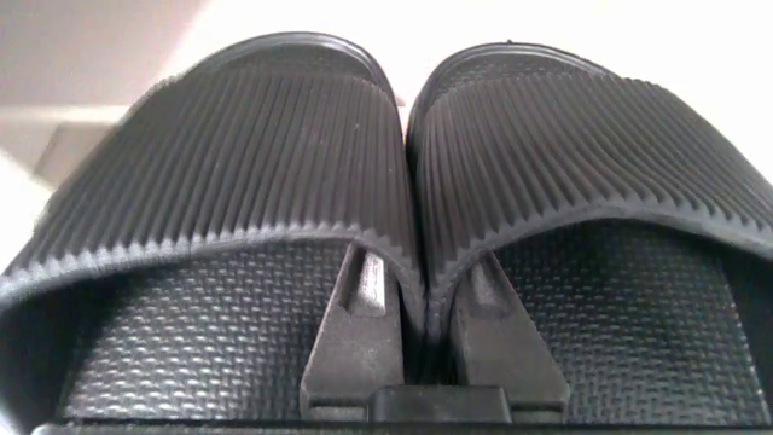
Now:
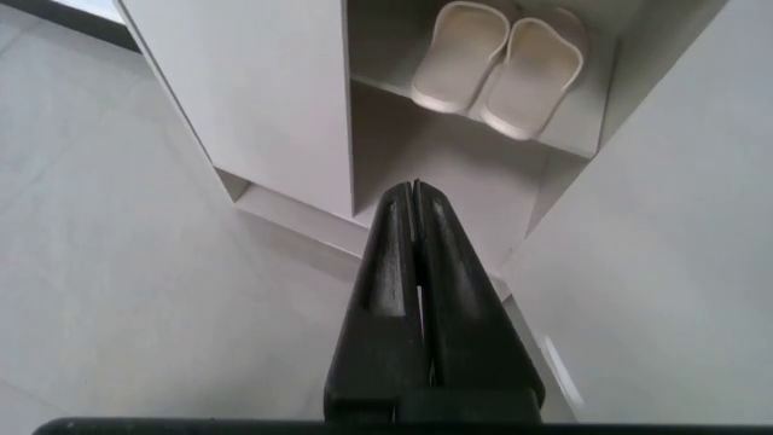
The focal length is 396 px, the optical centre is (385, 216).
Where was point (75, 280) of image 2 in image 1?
out of view
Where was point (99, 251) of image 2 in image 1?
out of view
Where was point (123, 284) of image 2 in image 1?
out of view
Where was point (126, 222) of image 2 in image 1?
out of view
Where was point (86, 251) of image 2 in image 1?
out of view
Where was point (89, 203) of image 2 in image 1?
out of view
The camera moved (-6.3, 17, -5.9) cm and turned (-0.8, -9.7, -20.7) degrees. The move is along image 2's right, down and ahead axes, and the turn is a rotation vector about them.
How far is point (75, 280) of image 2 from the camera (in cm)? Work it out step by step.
Match in image 1: out of view, so can't triangulate
Depth ≈ 70.2 cm
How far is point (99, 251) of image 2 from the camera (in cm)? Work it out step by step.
Match in image 1: out of view, so can't triangulate
Depth ≈ 73.5 cm
